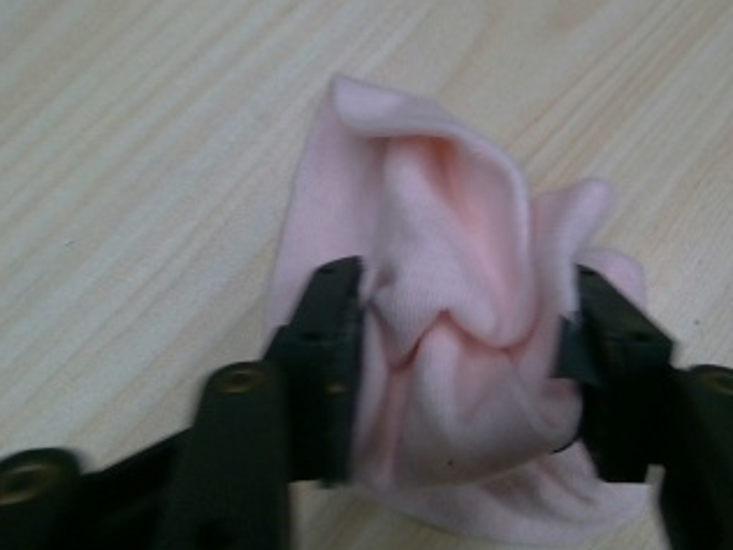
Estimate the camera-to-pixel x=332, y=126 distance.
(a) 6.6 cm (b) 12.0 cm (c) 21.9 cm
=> b
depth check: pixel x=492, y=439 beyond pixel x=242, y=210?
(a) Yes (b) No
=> b
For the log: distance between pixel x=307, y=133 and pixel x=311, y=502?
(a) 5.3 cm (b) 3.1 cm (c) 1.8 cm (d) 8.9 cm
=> d
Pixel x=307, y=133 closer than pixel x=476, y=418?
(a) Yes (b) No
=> b
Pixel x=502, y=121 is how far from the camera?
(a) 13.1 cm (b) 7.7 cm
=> a
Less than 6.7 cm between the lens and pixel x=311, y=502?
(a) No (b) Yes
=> a
